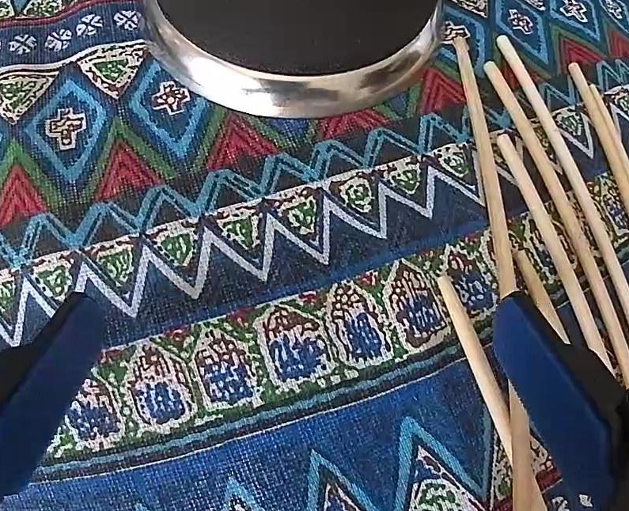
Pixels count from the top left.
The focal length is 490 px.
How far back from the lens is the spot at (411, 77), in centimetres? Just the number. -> 15.7
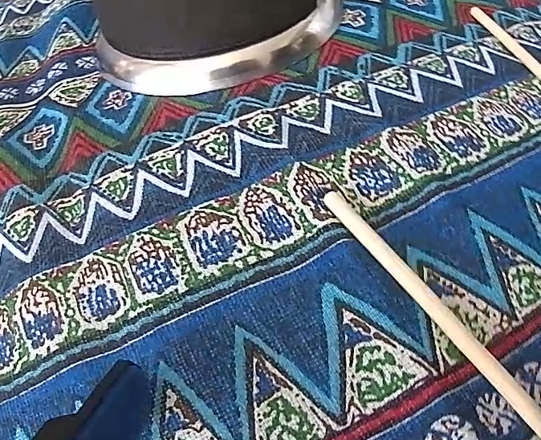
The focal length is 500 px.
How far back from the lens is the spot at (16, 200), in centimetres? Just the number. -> 16.7
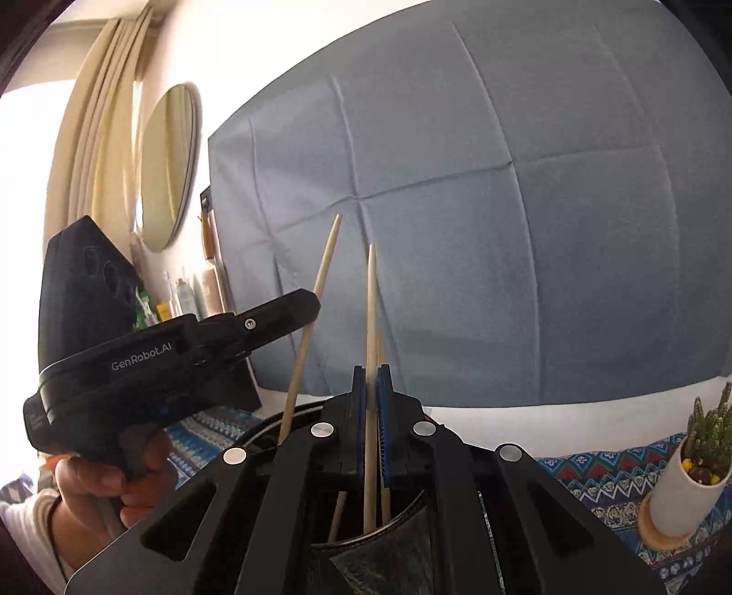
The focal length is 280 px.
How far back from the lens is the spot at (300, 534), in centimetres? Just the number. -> 4.3
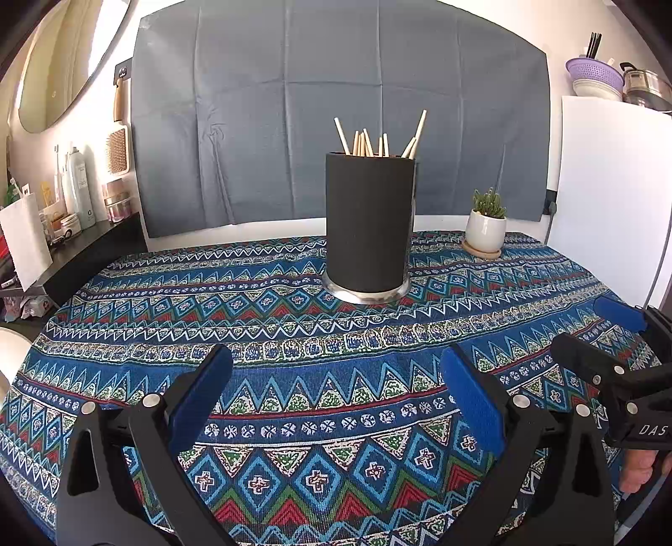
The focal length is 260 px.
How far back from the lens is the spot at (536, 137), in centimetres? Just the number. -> 52.1
